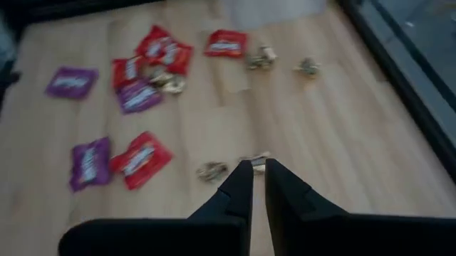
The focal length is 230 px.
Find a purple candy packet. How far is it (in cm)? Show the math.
Location: (138, 96)
Opposite edges: (119, 103), (156, 89)
Apparent size = sqrt((156 - 119)^2 + (103 - 89)^2) = 40 px
Real size ≈ 7.2 cm
Depth = focal length * real size / apparent size = 230 * 7.2 / 40 = 41.4 cm
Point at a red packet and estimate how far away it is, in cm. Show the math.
Location: (146, 156)
Opposite edges: (124, 174), (159, 142)
Apparent size = sqrt((159 - 124)^2 + (174 - 142)^2) = 47 px
Real size ≈ 7.3 cm
Depth = focal length * real size / apparent size = 230 * 7.3 / 47 = 35.7 cm
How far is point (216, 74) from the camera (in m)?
0.452
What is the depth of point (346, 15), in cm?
51.2
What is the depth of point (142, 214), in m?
0.339
